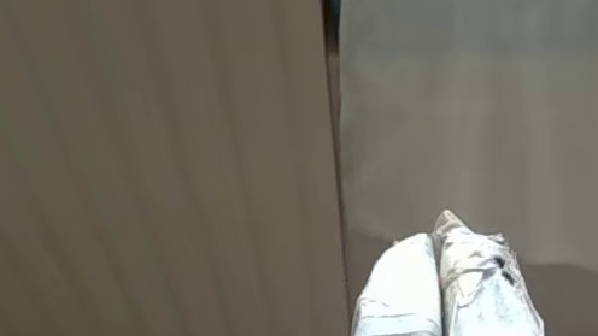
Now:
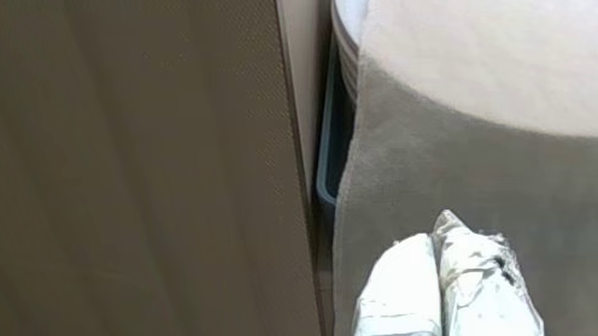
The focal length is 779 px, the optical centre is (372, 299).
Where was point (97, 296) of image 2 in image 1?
[160, 75]
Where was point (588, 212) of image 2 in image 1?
out of view
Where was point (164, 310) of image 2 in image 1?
[211, 87]
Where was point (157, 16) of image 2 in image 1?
out of view
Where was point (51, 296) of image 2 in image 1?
[125, 76]
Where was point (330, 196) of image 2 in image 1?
out of view
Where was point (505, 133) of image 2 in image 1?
out of view
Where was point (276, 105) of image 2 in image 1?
out of view
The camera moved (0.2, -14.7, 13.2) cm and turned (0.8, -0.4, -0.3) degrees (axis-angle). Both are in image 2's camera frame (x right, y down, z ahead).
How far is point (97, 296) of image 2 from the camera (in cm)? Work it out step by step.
Same point in image 1: (160, 75)
Lens distortion: small
Without the rotation = (160, 75) rotated by (-0.8, 0.4, 0.3) degrees = (168, 86)
Parallax in y = 86 − 296 = -210 px
Pixels from centre = 86 − 299 = -213 px
Depth = (focal length × move down − pixels from centre × move ahead) ÷ parallax = (779 × (-14.7) − (-213) × 13.2) ÷ (-210) = (-11451.3 − (-2811.6)) ÷ (-210) = -8639.7 ÷ (-210) = 41.1 cm
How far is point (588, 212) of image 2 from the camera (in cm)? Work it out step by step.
Same point in image 1: out of view, so can't triangulate
Depth by eye ≈ 37.1 cm
